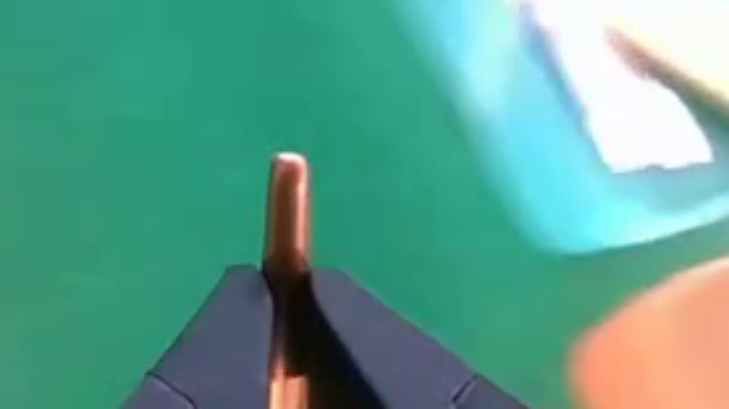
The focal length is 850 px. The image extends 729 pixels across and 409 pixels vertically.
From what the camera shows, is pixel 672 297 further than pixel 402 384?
Yes

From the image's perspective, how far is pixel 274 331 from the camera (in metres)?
0.09

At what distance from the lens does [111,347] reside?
0.28 meters

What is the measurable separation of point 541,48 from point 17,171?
21.0 centimetres

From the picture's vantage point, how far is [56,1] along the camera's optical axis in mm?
310

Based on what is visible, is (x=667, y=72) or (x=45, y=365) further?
(x=667, y=72)

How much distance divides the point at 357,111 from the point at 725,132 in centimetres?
14.9

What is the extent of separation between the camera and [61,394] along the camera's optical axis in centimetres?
26.6

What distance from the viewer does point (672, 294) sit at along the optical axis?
0.28 metres

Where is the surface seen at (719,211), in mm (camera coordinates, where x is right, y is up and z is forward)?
(135, -2, 356)

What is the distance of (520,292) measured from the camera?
0.33m

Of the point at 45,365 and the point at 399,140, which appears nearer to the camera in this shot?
the point at 45,365

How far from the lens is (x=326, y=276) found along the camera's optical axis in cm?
10.4

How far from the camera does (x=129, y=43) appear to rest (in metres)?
0.31

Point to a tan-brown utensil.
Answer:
(281, 389)

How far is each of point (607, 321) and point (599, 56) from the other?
0.353ft

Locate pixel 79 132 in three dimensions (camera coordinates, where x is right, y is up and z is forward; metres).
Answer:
(-0.102, 0.026, 0.296)
